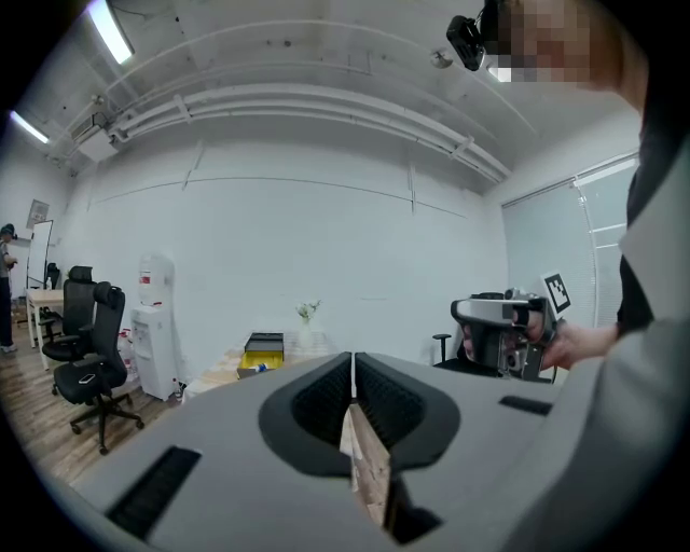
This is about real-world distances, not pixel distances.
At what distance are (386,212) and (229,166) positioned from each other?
1.72 meters

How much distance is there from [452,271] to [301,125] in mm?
2456

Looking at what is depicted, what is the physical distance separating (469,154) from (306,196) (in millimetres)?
1958

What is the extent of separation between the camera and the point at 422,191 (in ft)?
5.55

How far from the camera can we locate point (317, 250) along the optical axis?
1417 millimetres

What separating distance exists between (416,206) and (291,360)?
1846 mm

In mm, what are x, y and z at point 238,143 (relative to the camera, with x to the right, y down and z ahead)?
(-1190, -1446, 1308)

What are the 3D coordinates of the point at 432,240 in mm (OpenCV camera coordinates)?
(956, -375, 1666)

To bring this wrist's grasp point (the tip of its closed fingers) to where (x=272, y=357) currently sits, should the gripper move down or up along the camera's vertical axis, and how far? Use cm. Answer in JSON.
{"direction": "down", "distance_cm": 38.9}

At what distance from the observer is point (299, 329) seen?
133.7cm

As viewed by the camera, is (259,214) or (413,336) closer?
(259,214)

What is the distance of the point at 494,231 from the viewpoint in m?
1.90

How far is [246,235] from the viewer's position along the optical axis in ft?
4.25

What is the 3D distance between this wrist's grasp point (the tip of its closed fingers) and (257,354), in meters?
0.87

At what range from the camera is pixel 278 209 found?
1.37m

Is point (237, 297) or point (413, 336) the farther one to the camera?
point (413, 336)

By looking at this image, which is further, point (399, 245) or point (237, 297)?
point (399, 245)

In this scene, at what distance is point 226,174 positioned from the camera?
1.27 m

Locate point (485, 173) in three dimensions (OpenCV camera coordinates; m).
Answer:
(1.824, -1.338, 1.538)

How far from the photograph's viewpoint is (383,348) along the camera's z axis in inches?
57.77

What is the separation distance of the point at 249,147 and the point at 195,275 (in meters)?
1.43

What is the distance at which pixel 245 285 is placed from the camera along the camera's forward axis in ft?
4.18

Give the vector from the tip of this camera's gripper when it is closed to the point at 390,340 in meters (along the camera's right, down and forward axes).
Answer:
(0.420, 0.584, 1.379)

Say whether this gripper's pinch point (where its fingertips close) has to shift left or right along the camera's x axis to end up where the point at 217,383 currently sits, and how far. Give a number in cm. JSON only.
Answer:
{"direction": "left", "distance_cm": 50.4}

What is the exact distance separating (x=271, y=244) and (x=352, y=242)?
2.381 feet
